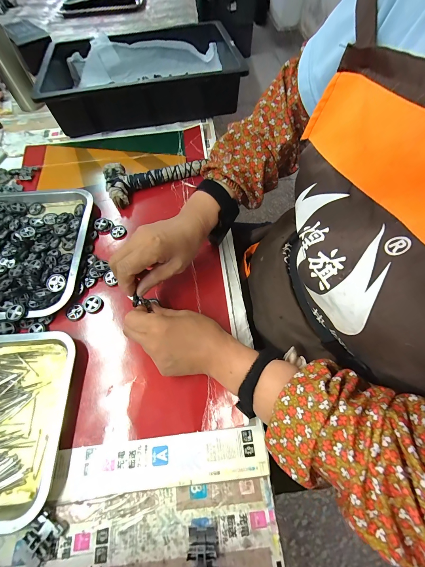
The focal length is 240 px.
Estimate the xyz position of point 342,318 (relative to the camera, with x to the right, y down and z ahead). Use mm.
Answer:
(113, 30, 211)

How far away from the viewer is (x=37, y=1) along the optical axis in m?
0.835

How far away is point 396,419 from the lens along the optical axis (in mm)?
188

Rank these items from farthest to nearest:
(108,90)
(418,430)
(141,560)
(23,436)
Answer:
1. (108,90)
2. (23,436)
3. (141,560)
4. (418,430)

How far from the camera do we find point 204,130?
0.556 m

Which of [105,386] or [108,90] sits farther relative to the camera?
[108,90]

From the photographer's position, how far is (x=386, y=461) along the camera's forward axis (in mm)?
166

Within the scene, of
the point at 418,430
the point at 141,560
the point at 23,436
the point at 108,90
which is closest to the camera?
the point at 418,430

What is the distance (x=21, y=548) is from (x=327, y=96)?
0.560 metres

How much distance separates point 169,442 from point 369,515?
8.11 inches

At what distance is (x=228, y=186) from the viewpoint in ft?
1.107

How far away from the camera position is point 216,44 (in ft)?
2.059

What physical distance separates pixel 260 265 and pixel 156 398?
244 mm

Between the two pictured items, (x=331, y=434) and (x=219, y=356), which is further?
(x=219, y=356)

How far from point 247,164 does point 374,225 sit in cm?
20.1

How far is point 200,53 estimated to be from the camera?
25.14 inches

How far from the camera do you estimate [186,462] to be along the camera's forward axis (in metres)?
0.287

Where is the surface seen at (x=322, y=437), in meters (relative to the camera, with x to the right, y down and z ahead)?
(0.092, 0.129, 0.203)

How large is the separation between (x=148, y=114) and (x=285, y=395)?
0.612 m

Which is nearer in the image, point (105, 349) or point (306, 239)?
point (306, 239)

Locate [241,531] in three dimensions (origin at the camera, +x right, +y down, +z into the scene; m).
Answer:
(0.031, 0.266, 0.262)

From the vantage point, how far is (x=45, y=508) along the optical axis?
10.69 inches

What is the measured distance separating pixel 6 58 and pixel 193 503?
923 millimetres
